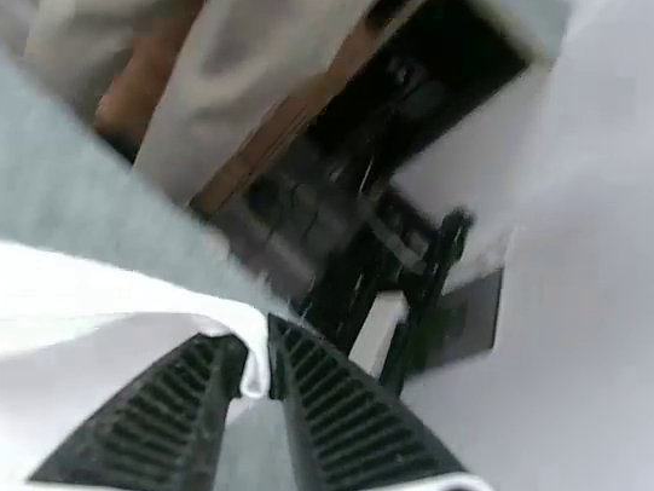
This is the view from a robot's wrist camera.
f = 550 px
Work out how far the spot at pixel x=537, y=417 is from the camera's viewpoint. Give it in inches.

33.6 in

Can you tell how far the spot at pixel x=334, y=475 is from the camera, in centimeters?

8.6 cm

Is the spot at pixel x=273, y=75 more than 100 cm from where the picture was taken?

no

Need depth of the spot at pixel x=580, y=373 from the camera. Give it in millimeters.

831 mm

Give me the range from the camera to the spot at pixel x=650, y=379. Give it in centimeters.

72.2 cm

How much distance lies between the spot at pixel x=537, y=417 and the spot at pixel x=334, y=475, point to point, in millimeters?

859 mm

